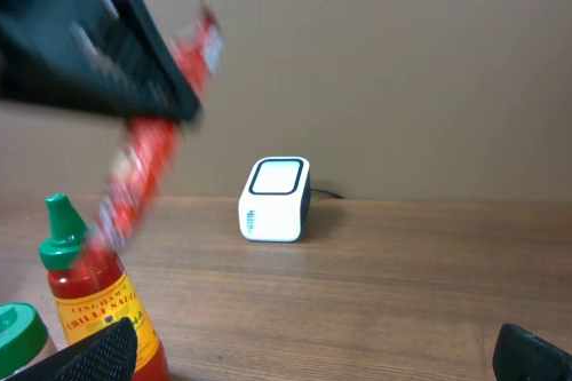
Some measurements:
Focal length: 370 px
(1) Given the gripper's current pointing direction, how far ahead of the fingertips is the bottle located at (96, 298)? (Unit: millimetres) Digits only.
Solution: 122
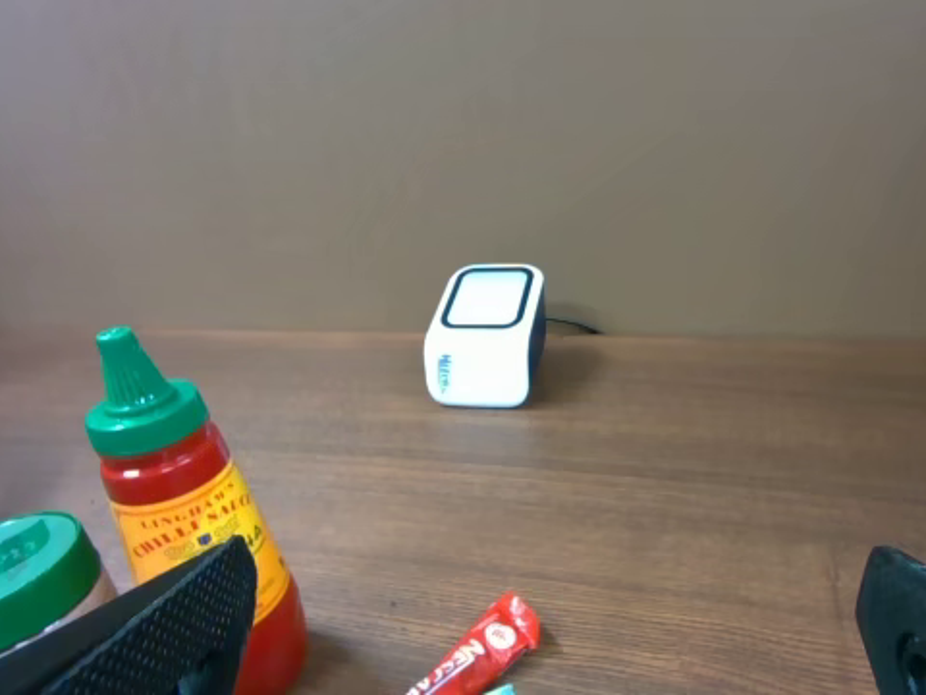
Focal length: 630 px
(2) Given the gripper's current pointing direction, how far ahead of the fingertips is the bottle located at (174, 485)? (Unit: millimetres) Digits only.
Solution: 121
